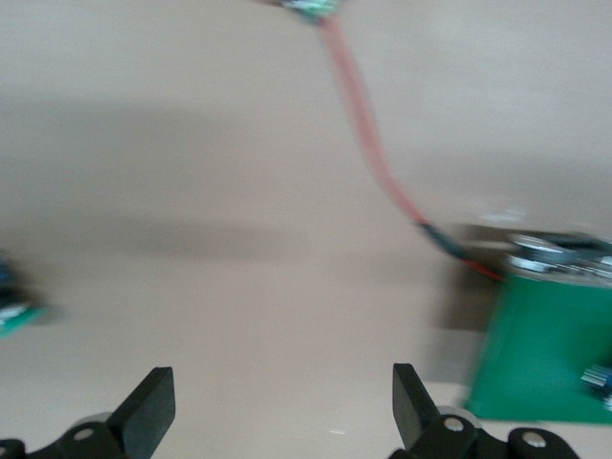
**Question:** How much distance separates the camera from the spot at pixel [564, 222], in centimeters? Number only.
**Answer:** 35.4

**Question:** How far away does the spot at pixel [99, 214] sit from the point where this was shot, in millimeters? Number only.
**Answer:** 320

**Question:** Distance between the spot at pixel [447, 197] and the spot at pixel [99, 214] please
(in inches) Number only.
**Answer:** 12.1

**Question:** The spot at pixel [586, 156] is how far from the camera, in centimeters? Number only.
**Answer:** 33.1

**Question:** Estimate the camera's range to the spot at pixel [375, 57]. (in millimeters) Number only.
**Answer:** 291

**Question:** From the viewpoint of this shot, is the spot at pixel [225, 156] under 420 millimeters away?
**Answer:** yes

